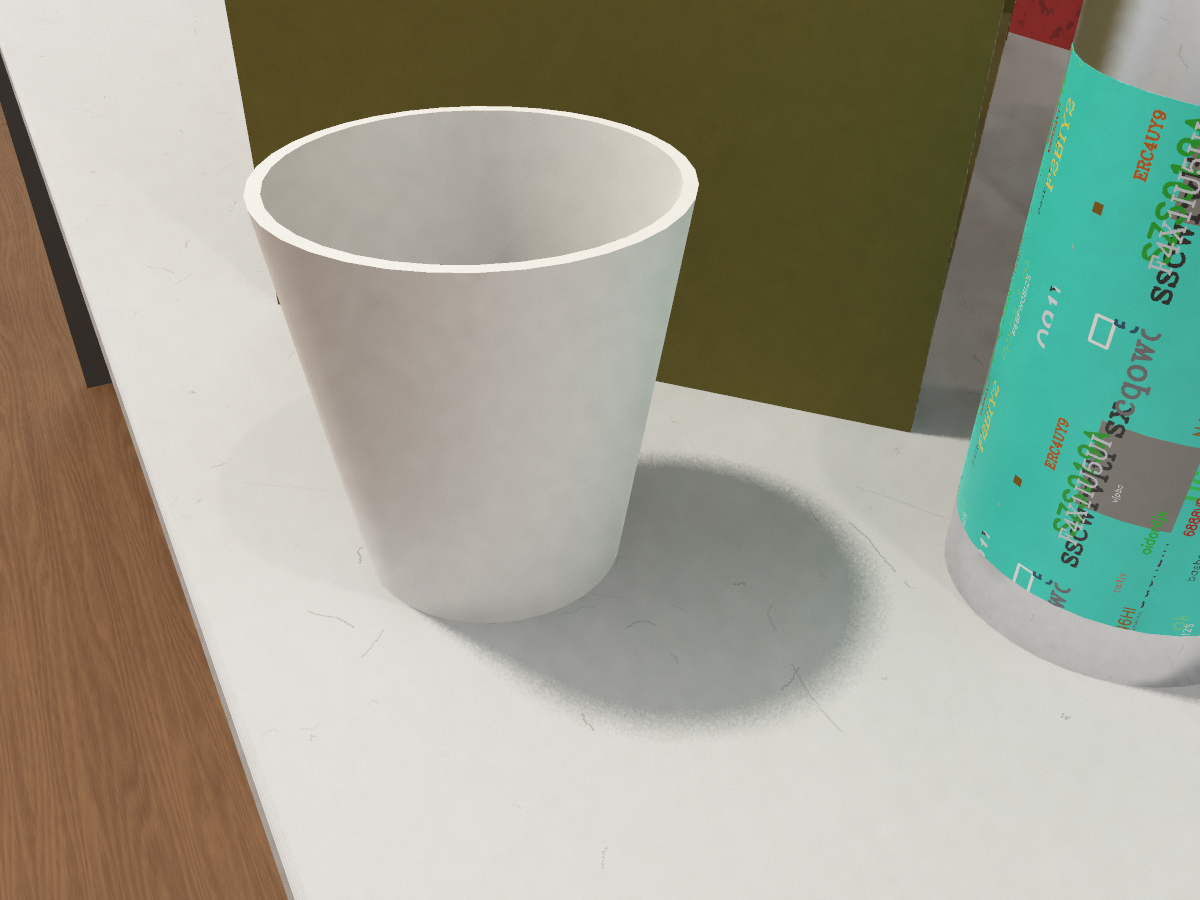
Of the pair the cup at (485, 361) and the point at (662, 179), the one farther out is the point at (662, 179).
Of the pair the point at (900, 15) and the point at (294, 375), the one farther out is the point at (294, 375).
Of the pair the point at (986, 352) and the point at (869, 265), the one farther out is the point at (986, 352).
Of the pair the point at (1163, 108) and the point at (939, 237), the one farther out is the point at (939, 237).
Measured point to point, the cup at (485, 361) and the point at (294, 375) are 0.153 m apart.
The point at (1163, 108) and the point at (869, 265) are 0.111 m apart.
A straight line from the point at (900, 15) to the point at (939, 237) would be 0.054 m long.
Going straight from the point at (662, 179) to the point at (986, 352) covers 0.161 m.
